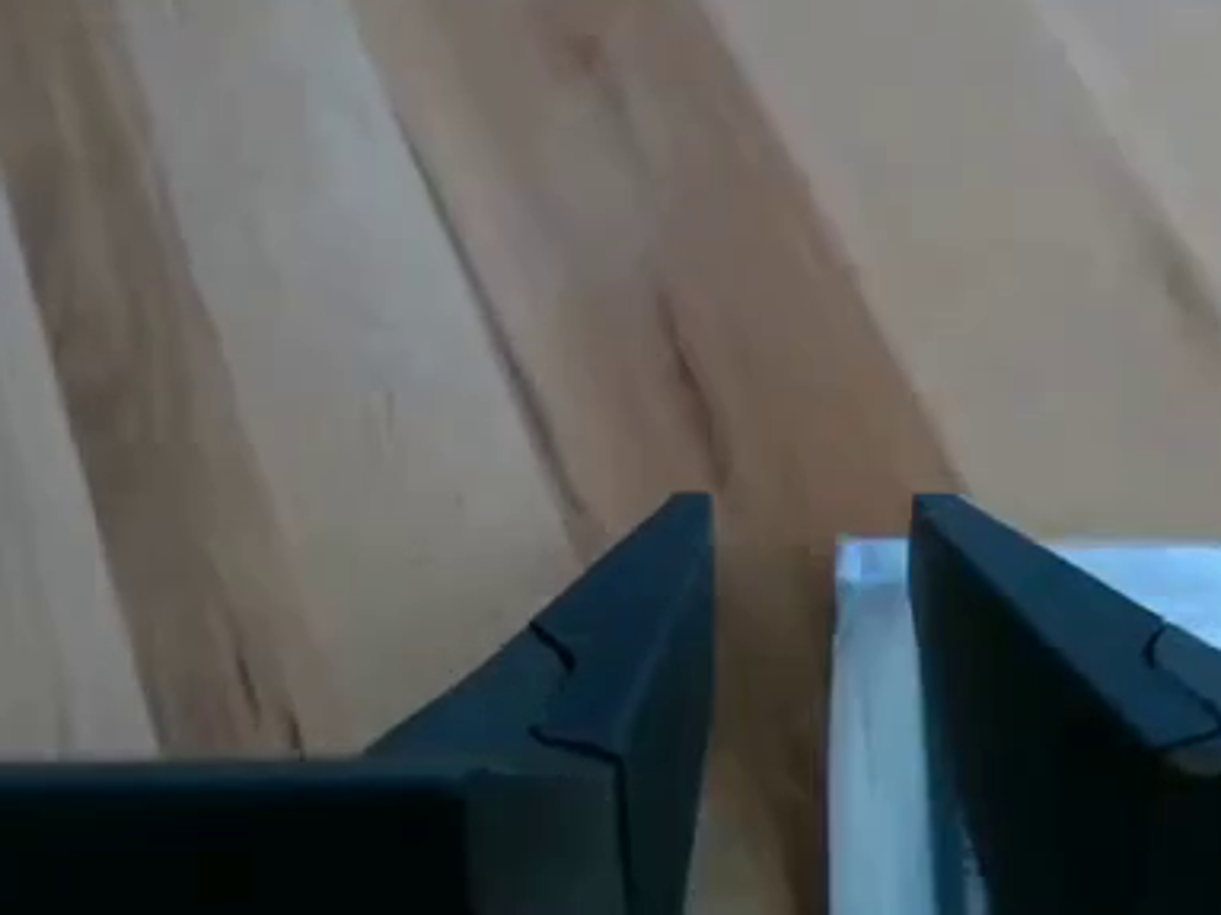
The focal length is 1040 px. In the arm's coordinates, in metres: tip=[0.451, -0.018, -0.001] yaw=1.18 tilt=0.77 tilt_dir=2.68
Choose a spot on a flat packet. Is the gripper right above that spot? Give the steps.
Flat packet: pixel (875, 642)
Where the gripper would land: (818, 548)
Gap right in the picture ≈ 0.006 m
Gap up in the picture ≈ -0.010 m
Picture right, in the arm's axes = (cos(yaw), sin(yaw)) = (cos(1.18), sin(1.18)) = (0.381, 0.925)
Picture up, in the arm's axes = (-sin(yaw), cos(yaw)) = (-0.925, 0.381)
Move = gap right × picture right + gap up × picture up = 0.006 × (0.381, 0.925) + (-0.010) × (-0.925, 0.381) = (0.012, 0.002) m
Goal = tip + move = (0.451, -0.018) + (0.012, 0.002) = (0.463, -0.016) m
Distance to move = √(0.012² + 0.002²) = 0.012 m
Lined up (within 0.02 m)? 0.012 < 0.02, so yes
